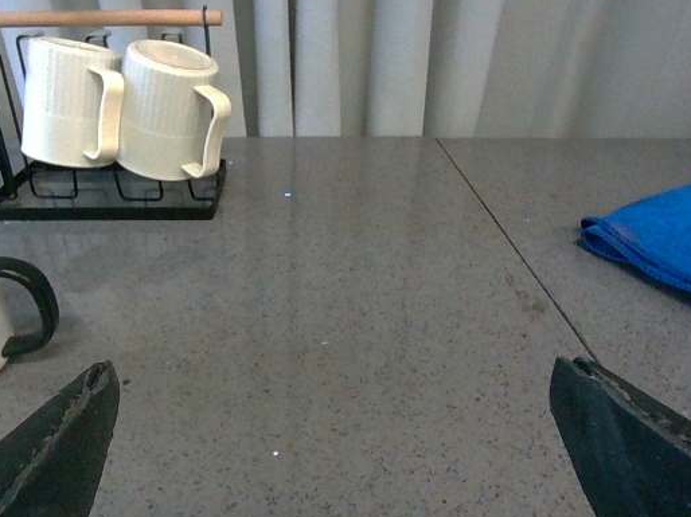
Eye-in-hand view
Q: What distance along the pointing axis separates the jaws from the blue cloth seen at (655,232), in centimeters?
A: about 30.1 centimeters
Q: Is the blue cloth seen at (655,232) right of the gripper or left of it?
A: right
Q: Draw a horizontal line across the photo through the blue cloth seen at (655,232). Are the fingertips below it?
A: yes
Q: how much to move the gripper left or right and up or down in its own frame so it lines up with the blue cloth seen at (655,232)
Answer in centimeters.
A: 29.6 centimeters right / 13.0 centimeters down
